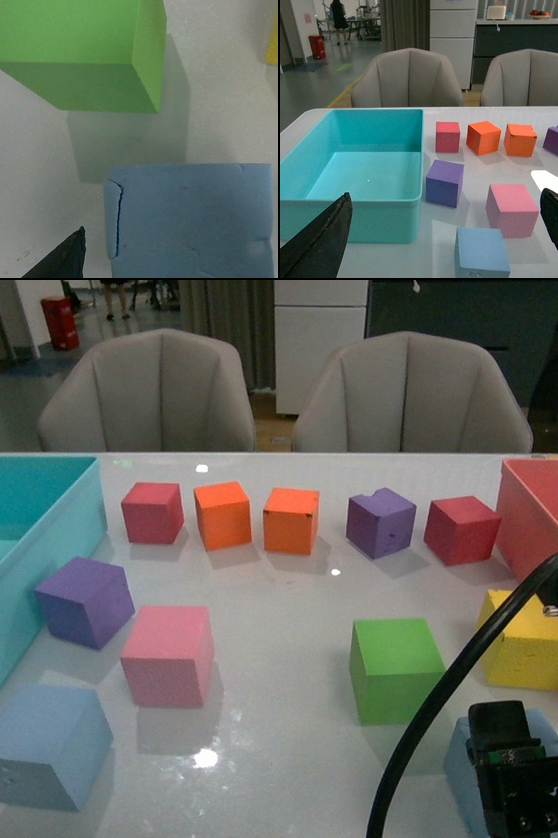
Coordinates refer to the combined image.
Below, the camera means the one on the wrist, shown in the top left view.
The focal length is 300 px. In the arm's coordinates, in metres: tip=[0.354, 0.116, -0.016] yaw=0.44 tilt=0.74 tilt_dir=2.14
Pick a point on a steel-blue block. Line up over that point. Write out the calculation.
Steel-blue block: at (192, 249)
Spot straight below the gripper: (197, 234)
Offset right in the image ≈ -0.002 m
Offset up in the image ≈ -0.005 m
Image right, in the arm's axes = (cos(yaw), sin(yaw)) = (cos(0.44), sin(0.44)) = (0.905, 0.426)
Image up, in the arm's axes = (-sin(yaw), cos(yaw)) = (-0.426, 0.905)
Move = offset right × image right + offset up × image up = -0.002 × (0.905, 0.426) + (-0.005) × (-0.426, 0.905) = (0.000, -0.005) m
Goal = tip + move = (0.354, 0.116) + (0.000, -0.005) = (0.354, 0.111) m
Distance to move = √(0.000² + (-0.005)²) = 0.005 m
Lined up already (within 0.02 m)? 0.005 < 0.02, so yes
